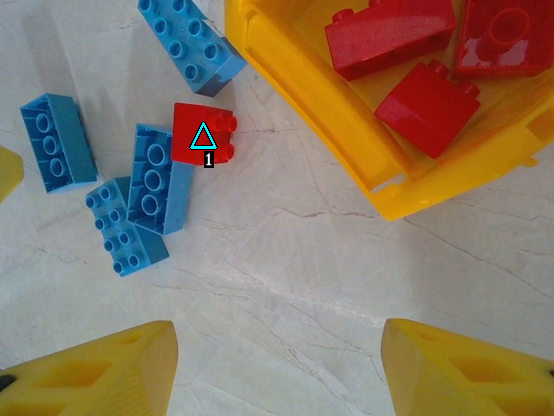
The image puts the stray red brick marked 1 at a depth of 7.2 inches.
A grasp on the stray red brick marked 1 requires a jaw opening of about 1.4 inches.
